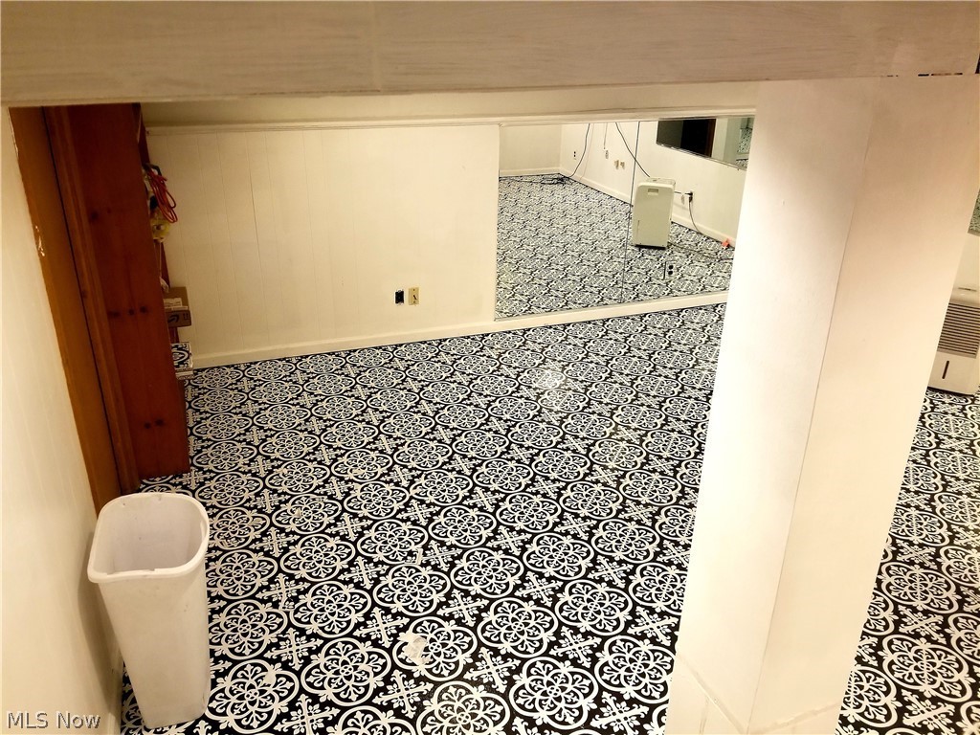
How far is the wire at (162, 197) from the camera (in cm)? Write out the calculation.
Edge pixels: (148, 163), (173, 223)
True size ≈ 32.4 cm
Size in pixels = √((173 − 148)² + (223 − 163)²) = 65 px
Focal length ≈ 740 px
Distance = focal length × true size / size in pixels = 740 × 32.4 / 65 = 368.9 cm
